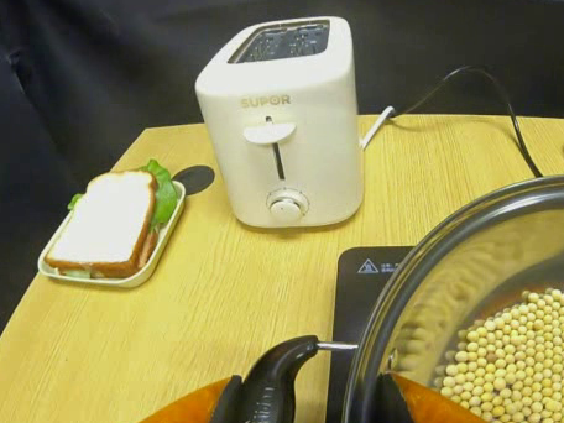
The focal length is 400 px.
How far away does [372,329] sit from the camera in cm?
14.3

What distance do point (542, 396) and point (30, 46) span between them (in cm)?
80.1

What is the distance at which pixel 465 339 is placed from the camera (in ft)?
0.615

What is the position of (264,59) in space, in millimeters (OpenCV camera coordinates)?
(-17, -136, 293)

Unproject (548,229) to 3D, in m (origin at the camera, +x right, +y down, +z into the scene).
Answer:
(0.148, 0.011, 0.184)

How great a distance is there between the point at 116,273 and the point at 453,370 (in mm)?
270

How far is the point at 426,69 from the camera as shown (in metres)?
0.515

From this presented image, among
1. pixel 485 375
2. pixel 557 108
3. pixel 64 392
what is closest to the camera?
pixel 485 375

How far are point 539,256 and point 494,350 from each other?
6.7 cm

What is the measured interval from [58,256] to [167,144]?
0.898 ft

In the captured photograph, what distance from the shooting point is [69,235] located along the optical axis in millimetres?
331

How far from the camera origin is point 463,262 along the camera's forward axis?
0.180 m

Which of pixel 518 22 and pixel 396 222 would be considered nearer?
pixel 396 222

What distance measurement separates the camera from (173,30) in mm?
509

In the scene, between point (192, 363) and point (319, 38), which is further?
point (319, 38)

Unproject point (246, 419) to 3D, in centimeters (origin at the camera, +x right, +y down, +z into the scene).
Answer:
(-1.4, 8.0, 11.7)

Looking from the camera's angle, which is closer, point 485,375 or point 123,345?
point 485,375

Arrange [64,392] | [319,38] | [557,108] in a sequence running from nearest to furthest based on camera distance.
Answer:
1. [64,392]
2. [319,38]
3. [557,108]

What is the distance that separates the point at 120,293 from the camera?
1.071ft

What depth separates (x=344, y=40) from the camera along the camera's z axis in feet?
1.040

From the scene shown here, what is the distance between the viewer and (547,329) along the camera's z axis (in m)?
0.178

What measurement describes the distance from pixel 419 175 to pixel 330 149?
0.158 m

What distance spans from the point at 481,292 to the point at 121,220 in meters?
0.297
